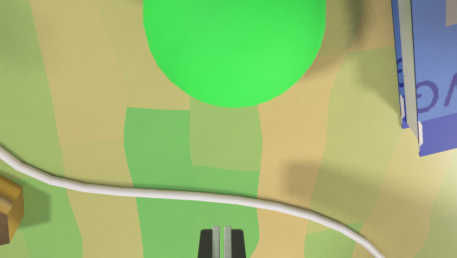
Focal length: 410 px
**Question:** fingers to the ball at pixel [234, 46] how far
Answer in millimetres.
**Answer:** 56

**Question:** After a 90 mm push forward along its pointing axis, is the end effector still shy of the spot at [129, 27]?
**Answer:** no

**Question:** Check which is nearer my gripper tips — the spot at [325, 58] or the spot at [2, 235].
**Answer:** spot at [325, 58]

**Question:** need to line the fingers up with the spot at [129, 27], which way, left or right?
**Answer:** left

